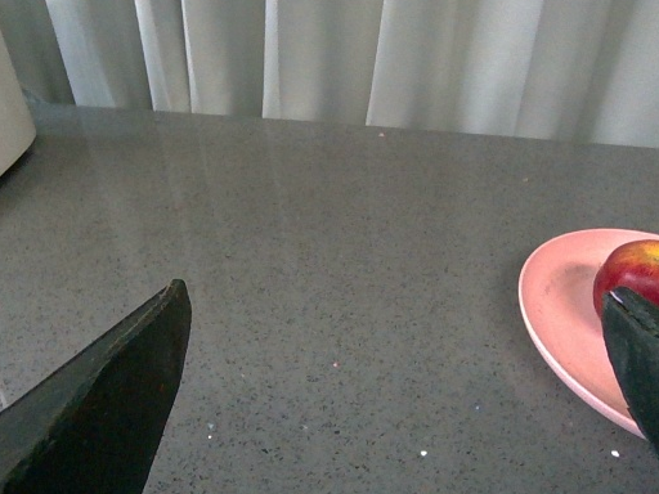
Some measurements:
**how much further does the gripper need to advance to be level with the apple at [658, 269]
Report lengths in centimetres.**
21.2 cm

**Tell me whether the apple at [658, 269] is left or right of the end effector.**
Right

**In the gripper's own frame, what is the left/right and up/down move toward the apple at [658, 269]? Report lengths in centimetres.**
Right 21.7 cm, then down 16.0 cm

